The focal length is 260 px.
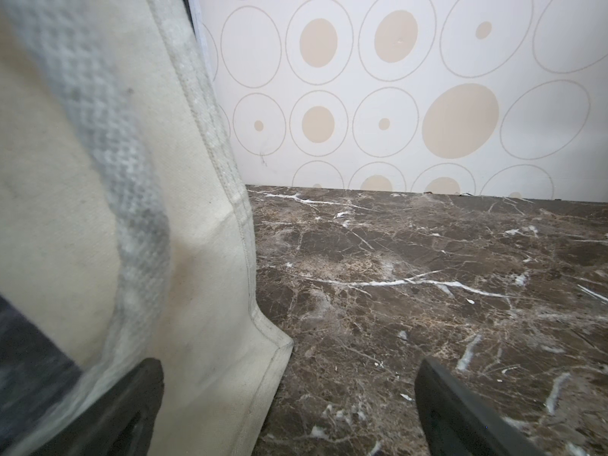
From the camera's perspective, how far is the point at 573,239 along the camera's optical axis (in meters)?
0.335

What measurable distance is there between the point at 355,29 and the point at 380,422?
1.475 feet

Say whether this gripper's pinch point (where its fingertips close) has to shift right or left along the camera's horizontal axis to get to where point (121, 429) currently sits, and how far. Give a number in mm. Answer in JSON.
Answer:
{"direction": "left", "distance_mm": 44}

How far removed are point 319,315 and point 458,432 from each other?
181mm

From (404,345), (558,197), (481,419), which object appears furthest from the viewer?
(558,197)

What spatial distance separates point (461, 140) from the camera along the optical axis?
433mm

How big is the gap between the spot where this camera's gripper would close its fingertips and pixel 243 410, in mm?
112

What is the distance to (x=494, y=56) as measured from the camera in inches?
14.72

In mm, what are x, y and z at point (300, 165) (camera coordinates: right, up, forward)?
(-10, 114, 502)

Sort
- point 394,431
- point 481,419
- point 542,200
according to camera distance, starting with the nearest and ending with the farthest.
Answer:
1. point 481,419
2. point 394,431
3. point 542,200

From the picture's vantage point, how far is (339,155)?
1.572 feet

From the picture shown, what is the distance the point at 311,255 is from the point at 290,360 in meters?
0.133

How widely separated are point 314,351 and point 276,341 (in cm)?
3.4

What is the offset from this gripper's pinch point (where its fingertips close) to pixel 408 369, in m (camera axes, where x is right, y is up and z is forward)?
(0.090, -0.055, 0.116)

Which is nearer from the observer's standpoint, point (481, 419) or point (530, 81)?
point (481, 419)

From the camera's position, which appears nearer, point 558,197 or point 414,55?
point 414,55

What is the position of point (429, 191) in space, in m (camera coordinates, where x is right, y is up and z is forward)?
(0.226, 0.062, 0.480)

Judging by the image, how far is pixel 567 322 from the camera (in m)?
0.242

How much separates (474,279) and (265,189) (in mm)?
340

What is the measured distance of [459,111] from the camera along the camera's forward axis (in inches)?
16.27

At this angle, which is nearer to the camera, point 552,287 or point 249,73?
point 552,287

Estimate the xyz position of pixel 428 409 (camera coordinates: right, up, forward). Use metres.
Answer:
(0.041, -0.057, 0.088)

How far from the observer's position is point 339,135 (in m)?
0.462

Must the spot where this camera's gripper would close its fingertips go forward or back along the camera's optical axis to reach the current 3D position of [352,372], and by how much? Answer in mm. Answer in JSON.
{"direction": "forward", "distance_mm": 113}

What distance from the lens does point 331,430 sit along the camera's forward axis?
17.6 cm

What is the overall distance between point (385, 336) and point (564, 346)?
143 mm

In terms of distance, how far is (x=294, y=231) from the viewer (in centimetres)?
36.5
